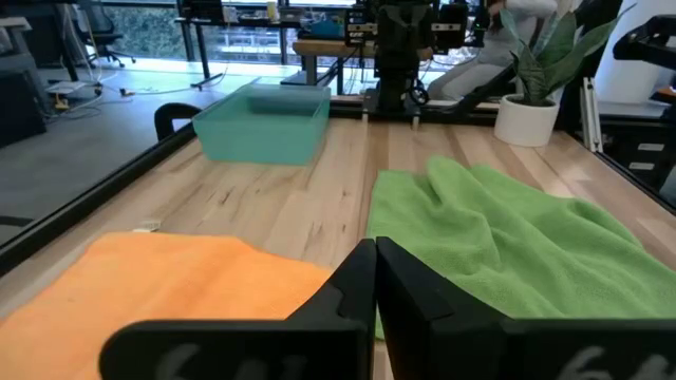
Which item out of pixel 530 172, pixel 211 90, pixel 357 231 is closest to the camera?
pixel 357 231

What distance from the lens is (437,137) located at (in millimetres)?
646

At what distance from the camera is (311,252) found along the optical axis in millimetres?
344

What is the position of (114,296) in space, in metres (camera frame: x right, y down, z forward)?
(-0.193, 0.087, 0.288)

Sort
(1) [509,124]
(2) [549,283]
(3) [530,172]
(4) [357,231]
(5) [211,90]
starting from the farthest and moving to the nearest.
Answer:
(5) [211,90] → (1) [509,124] → (3) [530,172] → (4) [357,231] → (2) [549,283]

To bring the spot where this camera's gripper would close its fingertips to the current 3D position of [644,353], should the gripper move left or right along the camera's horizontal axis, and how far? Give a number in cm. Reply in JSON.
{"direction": "right", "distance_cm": 2.1}

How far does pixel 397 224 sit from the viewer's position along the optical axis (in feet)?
1.263

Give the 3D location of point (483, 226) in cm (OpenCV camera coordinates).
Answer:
(15.1, 3.5, 36.4)

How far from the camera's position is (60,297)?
11.24 inches

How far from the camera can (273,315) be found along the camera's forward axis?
27.2 cm

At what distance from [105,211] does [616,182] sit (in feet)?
2.289

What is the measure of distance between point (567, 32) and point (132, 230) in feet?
2.239

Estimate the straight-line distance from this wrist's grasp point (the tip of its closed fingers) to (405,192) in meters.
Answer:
0.348

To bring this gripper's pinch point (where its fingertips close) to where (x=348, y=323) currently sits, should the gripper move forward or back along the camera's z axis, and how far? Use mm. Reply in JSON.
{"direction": "back", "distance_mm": 74}

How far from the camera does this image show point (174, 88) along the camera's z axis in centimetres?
407.2

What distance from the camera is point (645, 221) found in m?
0.415

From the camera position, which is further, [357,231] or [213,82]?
[213,82]

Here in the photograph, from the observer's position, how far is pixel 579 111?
655 millimetres

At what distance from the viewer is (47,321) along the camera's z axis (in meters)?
0.264

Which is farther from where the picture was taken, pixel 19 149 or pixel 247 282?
pixel 19 149

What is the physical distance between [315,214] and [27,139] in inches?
150.83

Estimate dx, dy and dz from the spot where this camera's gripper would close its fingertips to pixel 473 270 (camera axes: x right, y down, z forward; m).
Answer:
(0.117, 0.055, 0.218)

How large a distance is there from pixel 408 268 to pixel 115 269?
12.99 inches

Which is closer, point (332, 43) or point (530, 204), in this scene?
point (530, 204)

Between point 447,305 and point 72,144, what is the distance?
375.2cm

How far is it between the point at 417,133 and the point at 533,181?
0.771 ft

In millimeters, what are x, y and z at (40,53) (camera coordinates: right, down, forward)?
(-3326, -1555, 3749)
